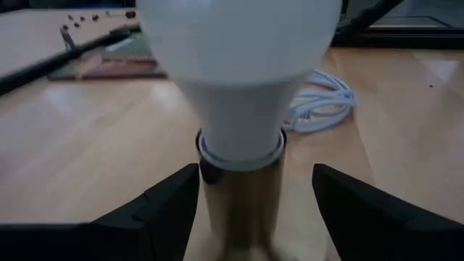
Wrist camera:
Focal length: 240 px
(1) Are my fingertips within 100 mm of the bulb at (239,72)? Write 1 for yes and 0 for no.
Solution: 1
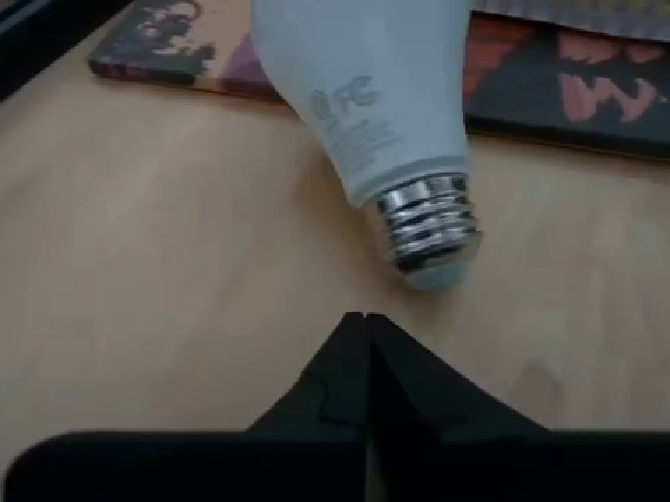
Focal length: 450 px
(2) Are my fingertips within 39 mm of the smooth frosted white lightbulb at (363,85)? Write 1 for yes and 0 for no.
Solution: 0
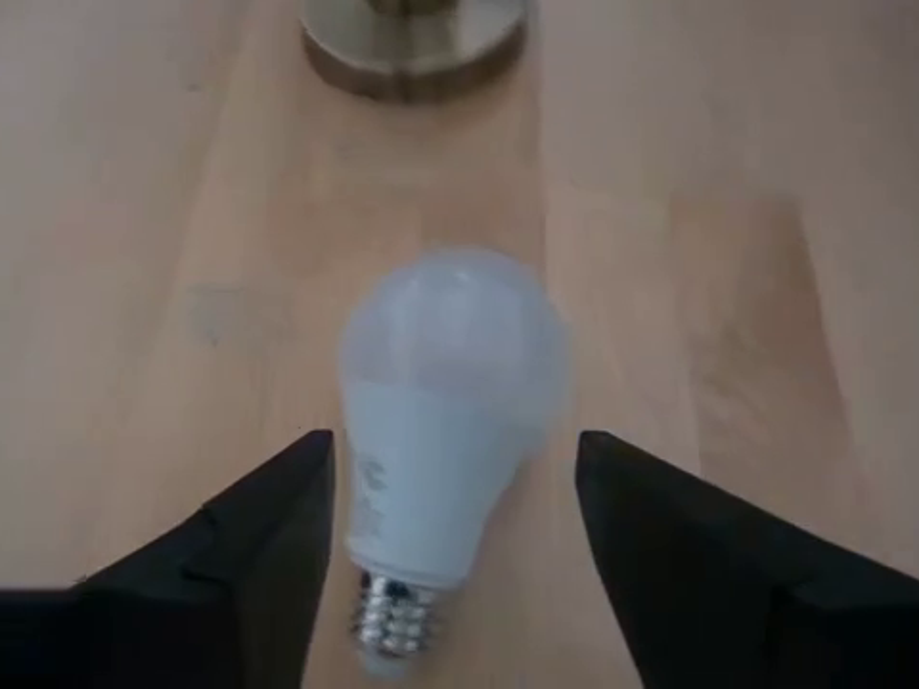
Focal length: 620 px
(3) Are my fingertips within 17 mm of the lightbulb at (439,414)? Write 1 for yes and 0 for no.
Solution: 0
